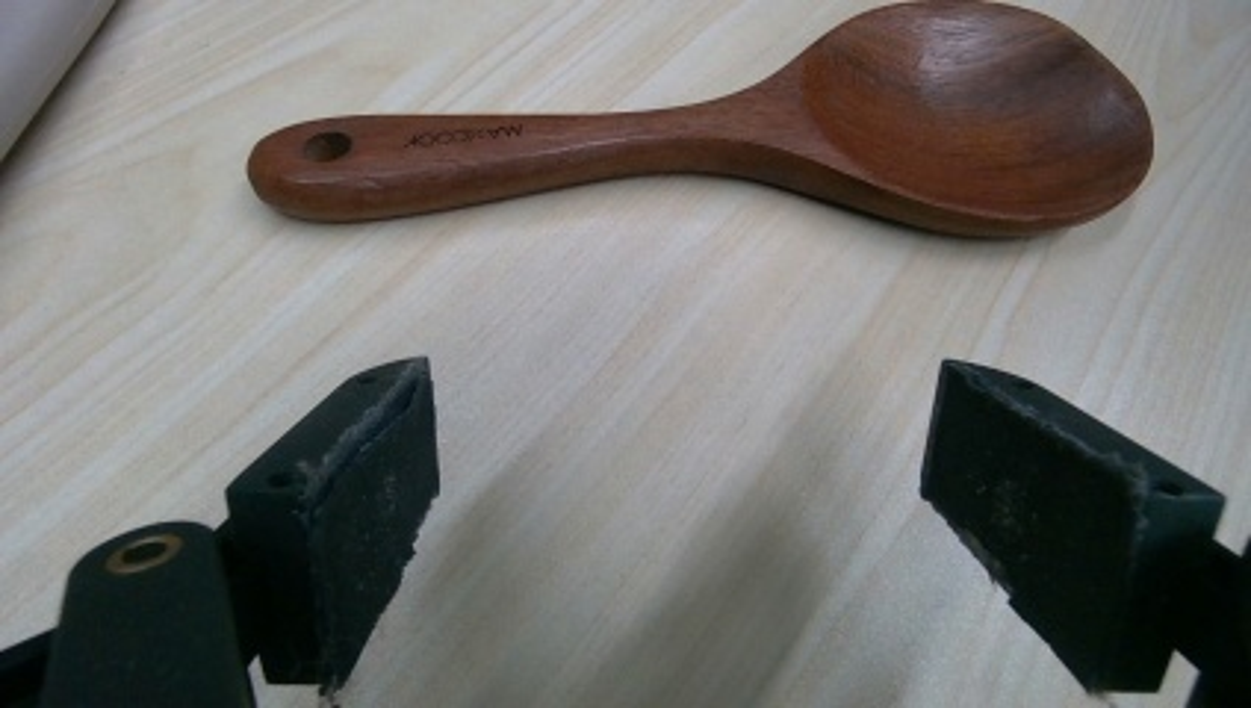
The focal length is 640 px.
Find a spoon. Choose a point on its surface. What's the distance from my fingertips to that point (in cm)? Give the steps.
Where the fingertips would meet: pixel (680, 396), depth ≈ 11.4 cm
Spoon: pixel (709, 134), depth ≈ 14.6 cm
Ahead = object depth - fingertip depth = 14.6 - 11.4 = 3.2 cm
Right of the fingertips ≈ 1.0 cm
Down from the fingertips ≈ -5.8 cm
Straight-line distance = √(ahead² + right² + down²) = √(3.2² + 1.0² + (-5.8)²) = 6.7 cm
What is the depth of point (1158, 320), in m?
0.15
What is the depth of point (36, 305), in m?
0.13
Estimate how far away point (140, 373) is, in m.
0.12
